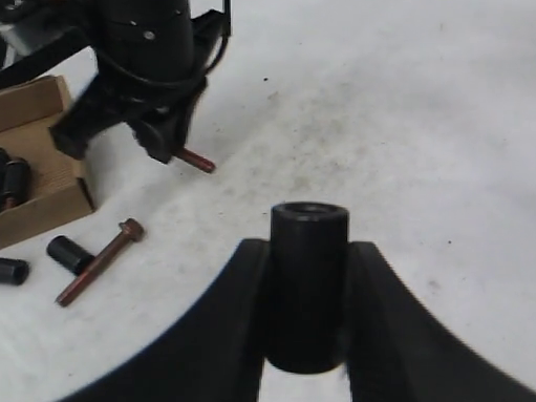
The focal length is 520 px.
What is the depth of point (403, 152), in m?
0.442
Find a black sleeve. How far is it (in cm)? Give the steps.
Position in the image: (308, 292)
Endpoints: (302, 374), (310, 203)
Size in pixels = sqrt((310 - 302)**2 + (374 - 203)**2) = 171 px
True size ~ 3.6 cm
Depth = focal length * true size / size in pixels = 520 * 3.6 / 171 = 10.9 cm
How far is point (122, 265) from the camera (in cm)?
38.4
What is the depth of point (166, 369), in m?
0.067
